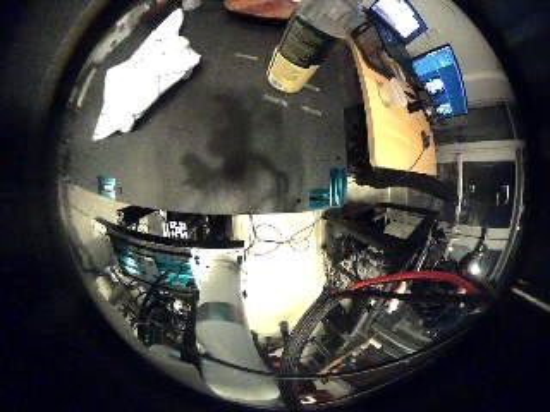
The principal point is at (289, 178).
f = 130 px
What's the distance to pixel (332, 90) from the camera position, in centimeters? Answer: Approx. 28.2 cm
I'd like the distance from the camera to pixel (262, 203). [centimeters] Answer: Approx. 21.7 cm
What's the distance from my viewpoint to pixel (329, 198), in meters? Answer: Approx. 0.285 m
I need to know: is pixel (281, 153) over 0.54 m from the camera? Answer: Nope
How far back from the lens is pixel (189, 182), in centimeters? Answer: Approx. 17.3 cm
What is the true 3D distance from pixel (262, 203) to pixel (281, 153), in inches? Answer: Approx. 3.7 in
